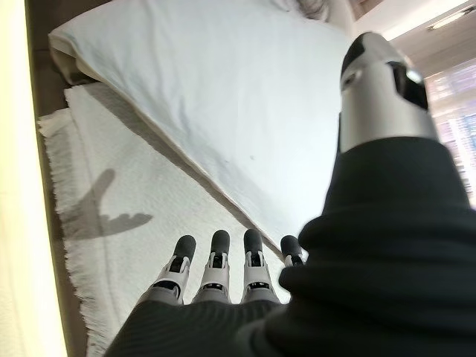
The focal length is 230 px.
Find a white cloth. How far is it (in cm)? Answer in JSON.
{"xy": [129, 198], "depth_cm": 34.1}
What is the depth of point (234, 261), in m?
0.359
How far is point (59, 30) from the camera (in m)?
0.324
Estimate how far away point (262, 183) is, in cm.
34.1
